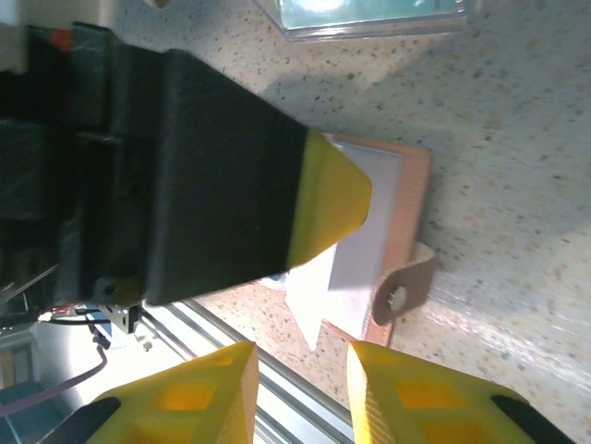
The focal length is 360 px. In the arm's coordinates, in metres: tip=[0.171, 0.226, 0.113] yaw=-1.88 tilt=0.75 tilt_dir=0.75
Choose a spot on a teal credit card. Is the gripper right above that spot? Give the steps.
Teal credit card: at (308, 14)
Going straight down, the gripper lands at: (440, 276)
Gap right in the image ≈ -0.072 m
Gap up in the image ≈ 0.138 m
Image right, in the arm's axes = (cos(yaw), sin(yaw)) = (cos(-1.88), sin(-1.88)) = (-0.304, -0.953)
Image up, in the arm's axes = (-sin(yaw), cos(yaw)) = (0.953, -0.304)
Move = gap right × image right + gap up × image up = -0.072 × (-0.304, -0.953) + 0.138 × (0.953, -0.304) = (0.153, 0.027) m
New position = tip + move = (0.171, 0.226) + (0.153, 0.027) = (0.324, 0.253) m
Length of the move = √(0.153² + 0.027²) = 0.155 m
Lined up (within 0.02 m)? 0.155 ≥ 0.02, so no
